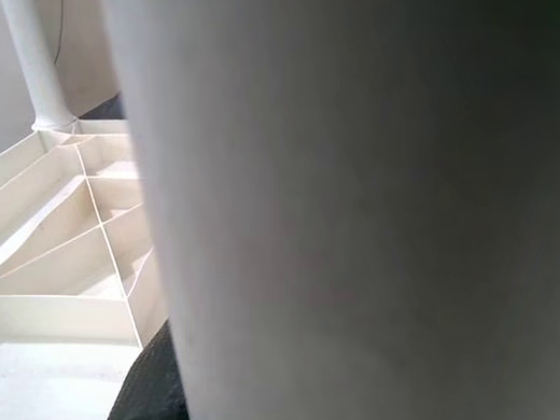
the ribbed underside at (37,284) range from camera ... 30.4 cm
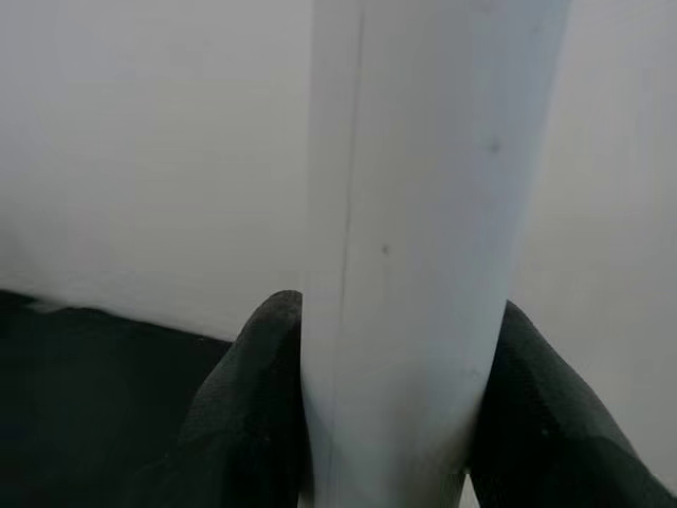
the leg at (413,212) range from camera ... 5.6 cm
